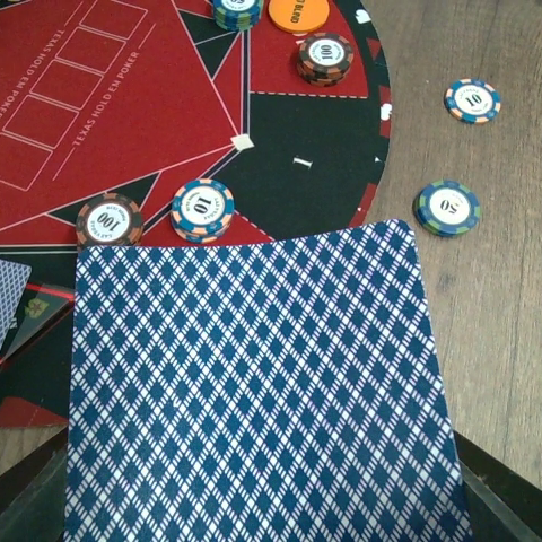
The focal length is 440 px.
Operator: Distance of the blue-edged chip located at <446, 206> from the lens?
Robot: The camera is 29.2 centimeters from the blue-edged chip located at <446, 206>.
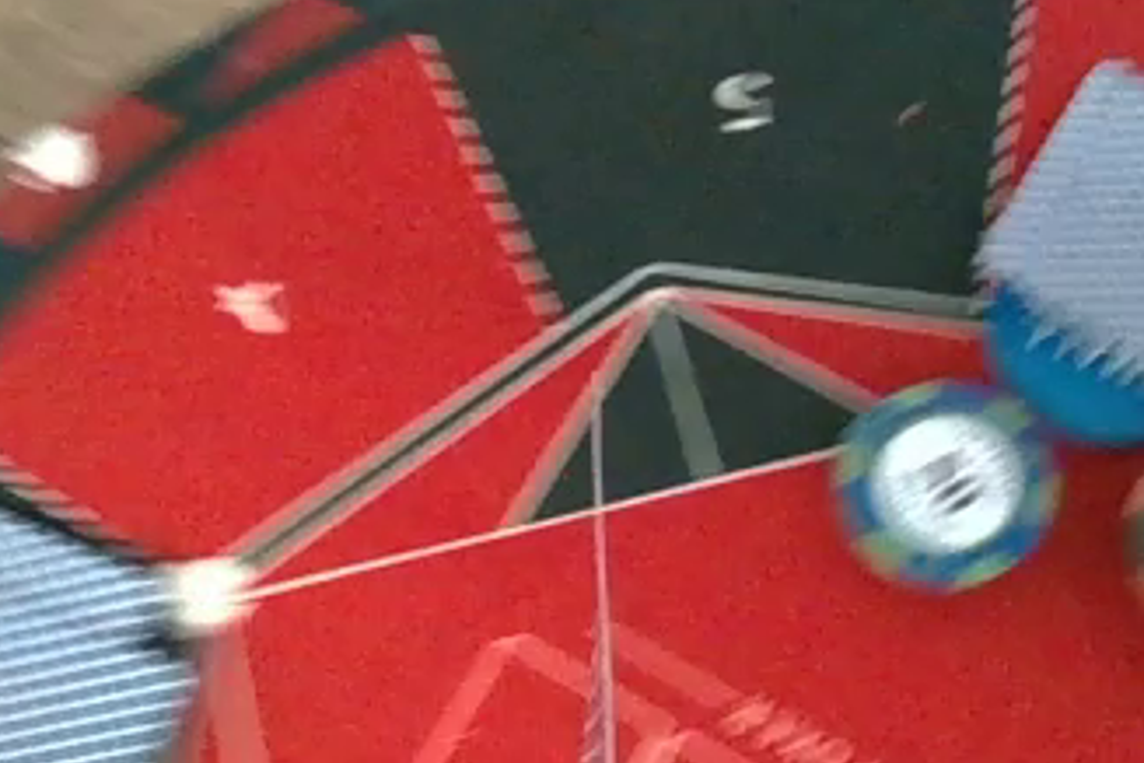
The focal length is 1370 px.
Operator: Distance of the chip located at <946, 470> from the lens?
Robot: The camera is 26.3 centimeters from the chip located at <946, 470>.
